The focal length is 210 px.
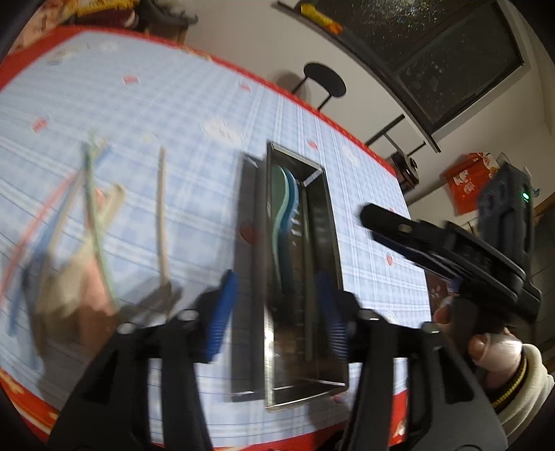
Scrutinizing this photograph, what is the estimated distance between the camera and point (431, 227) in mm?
107

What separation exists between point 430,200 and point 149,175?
79.94 inches

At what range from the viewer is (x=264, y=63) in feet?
3.089

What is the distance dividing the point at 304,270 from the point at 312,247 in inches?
1.27

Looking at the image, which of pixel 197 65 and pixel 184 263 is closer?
pixel 184 263

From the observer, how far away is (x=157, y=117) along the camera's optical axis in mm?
222

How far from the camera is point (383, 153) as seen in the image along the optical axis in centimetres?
144.7

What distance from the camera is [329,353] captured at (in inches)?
7.51

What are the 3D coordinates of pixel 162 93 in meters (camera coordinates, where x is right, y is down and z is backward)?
(-0.172, -0.194, -0.243)

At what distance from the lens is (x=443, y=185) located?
58.29 inches

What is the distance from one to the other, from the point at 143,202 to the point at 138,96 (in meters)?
0.179

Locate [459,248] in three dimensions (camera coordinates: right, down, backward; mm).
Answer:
(98, 14, -84)

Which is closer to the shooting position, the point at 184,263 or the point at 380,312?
the point at 184,263

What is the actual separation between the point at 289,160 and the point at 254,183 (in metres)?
0.055

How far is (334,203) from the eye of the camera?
34.6 cm

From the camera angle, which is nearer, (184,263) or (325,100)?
(184,263)

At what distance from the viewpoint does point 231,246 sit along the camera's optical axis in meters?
0.211
